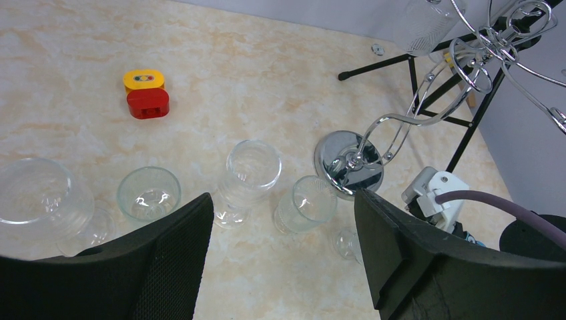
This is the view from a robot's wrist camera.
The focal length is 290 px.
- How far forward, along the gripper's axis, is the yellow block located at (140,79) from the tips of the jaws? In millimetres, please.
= 328
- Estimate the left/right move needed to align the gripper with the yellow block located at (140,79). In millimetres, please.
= 245 left
